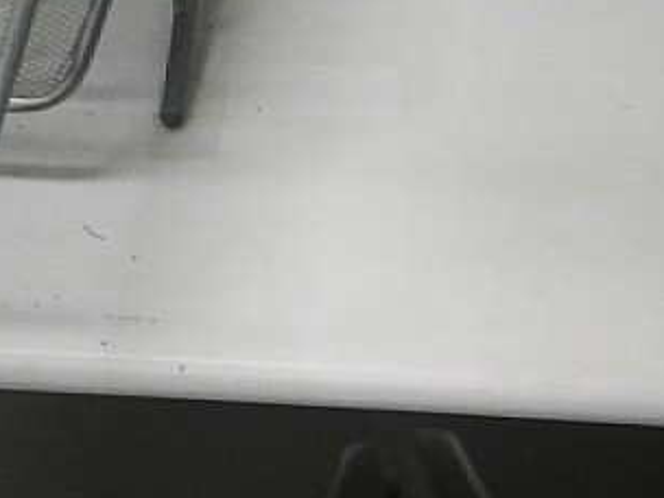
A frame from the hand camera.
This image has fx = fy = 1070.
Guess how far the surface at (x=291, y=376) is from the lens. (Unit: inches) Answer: 15.9in
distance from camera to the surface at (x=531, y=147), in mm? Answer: 447mm
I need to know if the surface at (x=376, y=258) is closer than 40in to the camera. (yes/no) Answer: yes
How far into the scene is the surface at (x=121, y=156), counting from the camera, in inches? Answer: 18.0in
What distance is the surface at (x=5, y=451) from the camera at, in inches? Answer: 45.8in
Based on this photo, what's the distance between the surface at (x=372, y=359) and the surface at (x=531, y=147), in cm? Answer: 11.7cm
